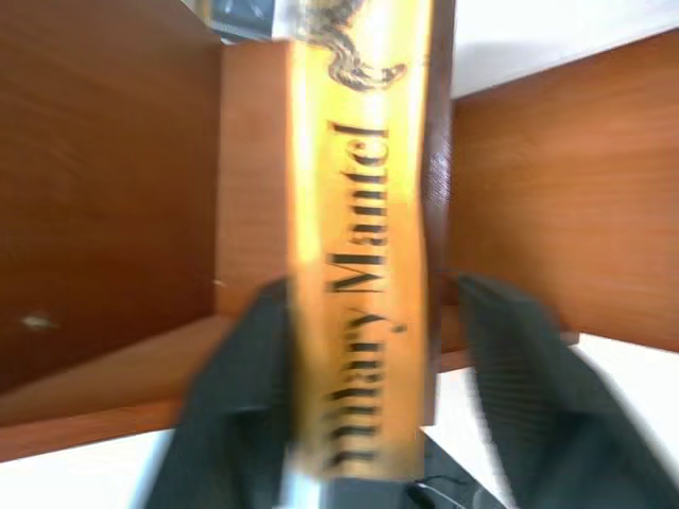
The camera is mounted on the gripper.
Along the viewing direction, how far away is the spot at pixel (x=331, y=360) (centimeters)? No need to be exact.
About 8 cm.

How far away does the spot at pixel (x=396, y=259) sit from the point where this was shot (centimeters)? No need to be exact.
About 8 cm.

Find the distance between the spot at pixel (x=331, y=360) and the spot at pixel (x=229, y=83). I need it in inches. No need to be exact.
About 10 in.

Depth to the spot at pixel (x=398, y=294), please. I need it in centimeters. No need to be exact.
About 8 cm.

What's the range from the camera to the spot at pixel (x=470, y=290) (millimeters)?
About 81 mm.

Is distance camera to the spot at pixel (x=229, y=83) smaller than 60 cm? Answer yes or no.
Yes.

